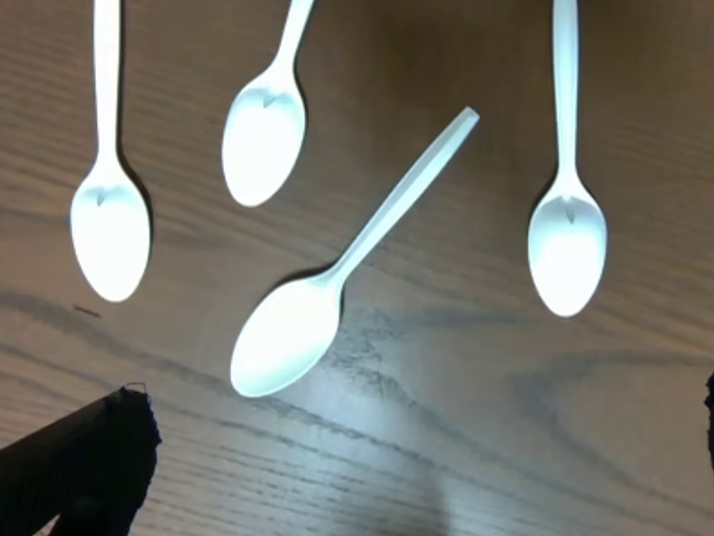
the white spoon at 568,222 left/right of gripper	right
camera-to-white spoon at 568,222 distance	279 mm
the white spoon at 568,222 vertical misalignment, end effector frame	down by 54 mm
